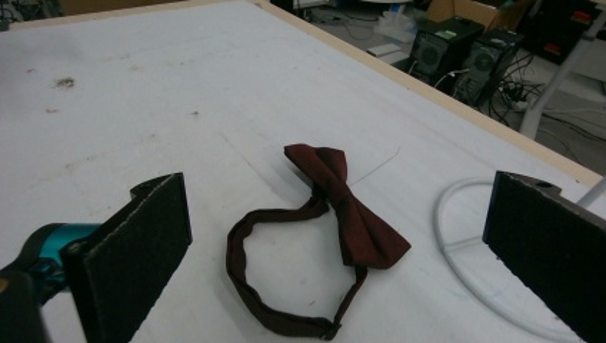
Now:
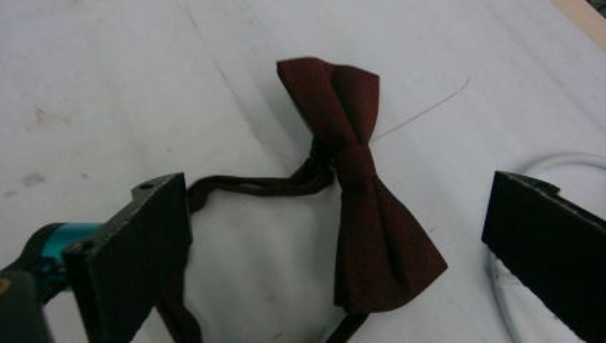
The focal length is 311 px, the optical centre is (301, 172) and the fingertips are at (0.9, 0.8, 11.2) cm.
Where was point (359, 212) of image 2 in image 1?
[347, 215]
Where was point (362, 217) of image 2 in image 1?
[349, 218]
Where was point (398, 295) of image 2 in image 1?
[382, 260]
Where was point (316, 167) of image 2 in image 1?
[316, 198]
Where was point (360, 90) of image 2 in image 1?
[334, 157]
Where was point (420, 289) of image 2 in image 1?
[396, 258]
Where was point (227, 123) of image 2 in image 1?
[256, 188]
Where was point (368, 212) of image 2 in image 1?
[352, 212]
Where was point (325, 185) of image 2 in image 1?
[324, 211]
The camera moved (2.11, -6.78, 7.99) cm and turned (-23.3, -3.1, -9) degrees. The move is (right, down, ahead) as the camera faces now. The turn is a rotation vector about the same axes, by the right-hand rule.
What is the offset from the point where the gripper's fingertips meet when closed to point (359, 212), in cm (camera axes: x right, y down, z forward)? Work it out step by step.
In image 1: (347, 215)
Lens distortion: small
Corrected for the turn = (347, 215) rotated by (23.3, 3.1, 9) degrees = (368, 95)
Parallax in y = 95 − 212 = -117 px
Pixels from centre = 95 − 172 = -77 px
Depth = (focal length × move down − pixels from centre × move ahead) / parallax = (311 × (-6.78) − (-77) × 7.99) / (-117) = (-2108.58 − (-615.23)) / (-117) = -1493.35 / (-117) = 12.8 cm
Right of the camera = (x − centre x) × depth / focal length = (359 − 301) × 12.8 / 311 = 2.4 cm
Down from the camera = (y − centre y) × depth / focal length = (212 − 172) × 12.8 / 311 = 1.6 cm
Offset = (right, down, depth) − fingertips = (2.4, 1.6, 12.8) − (0.9, 0.8, 11.2) = (1.5, 0.8, 1.6) cm
Would closing now pinch that exact spot? maybe
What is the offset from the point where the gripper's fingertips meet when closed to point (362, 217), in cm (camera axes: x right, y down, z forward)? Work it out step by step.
In image 1: (349, 218)
Lens distortion: small
Corrected for the turn = (349, 218) rotated by (23.3, 3.1, 9) degrees = (370, 98)
Parallax in y = 98 − 217 = -119 px
Pixels from centre = 98 − 172 = -74 px
Depth = (focal length × move down − pixels from centre × move ahead) / parallax = (311 × (-6.78) − (-74) × 7.99) / (-119) = (-2108.58 − (-591.26)) / (-119) = -1517.32 / (-119) = 12.8 cm
Right of the camera = (x − centre x) × depth / focal length = (362 − 301) × 12.8 / 311 = 2.5 cm
Down from the camera = (y − centre y) × depth / focal length = (217 − 172) × 12.8 / 311 = 1.9 cm
Offset = (right, down, depth) − fingertips = (2.5, 1.9, 12.8) − (0.9, 0.8, 11.2) = (1.6, 1.1, 1.6) cm
Would closing now pinch that exact spot? maybe
